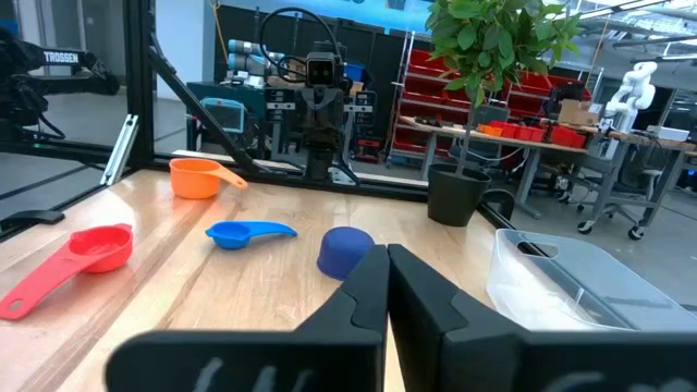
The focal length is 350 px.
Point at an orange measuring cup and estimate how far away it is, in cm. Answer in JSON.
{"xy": [197, 173], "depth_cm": 57.1}
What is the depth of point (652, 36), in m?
4.423
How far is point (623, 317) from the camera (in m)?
0.401
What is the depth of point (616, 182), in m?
3.281
